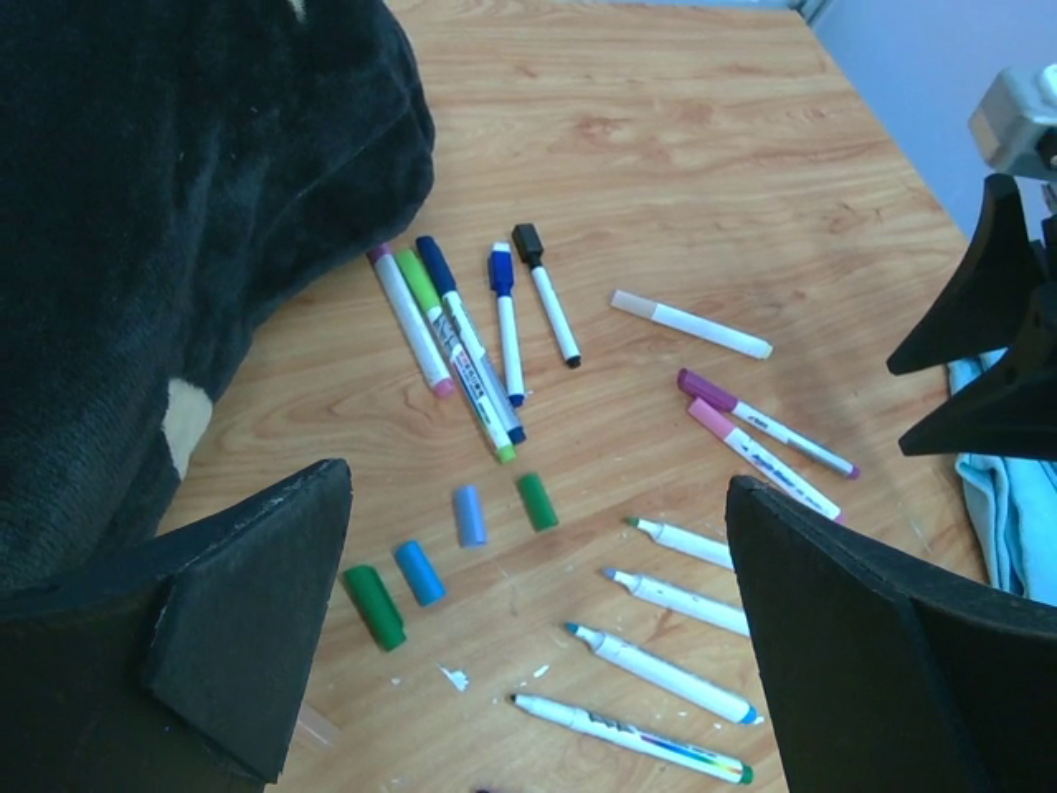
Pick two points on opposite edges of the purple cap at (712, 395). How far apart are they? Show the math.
Real size ~ 4.2 cm
Endpoints: (678, 376), (734, 408)
Apparent size = sqrt((734 - 678)**2 + (408 - 376)**2) = 64 px
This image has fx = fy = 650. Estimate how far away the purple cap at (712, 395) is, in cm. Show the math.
Depth = focal length * real size / apparent size = 650 * 4.2 / 64 = 42.7 cm
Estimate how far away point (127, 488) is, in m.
0.215
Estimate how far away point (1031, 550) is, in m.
0.432
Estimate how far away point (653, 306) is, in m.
0.434
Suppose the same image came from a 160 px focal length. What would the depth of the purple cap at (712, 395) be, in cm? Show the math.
Depth = focal length * real size / apparent size = 160 * 4.2 / 64 = 10.5 cm
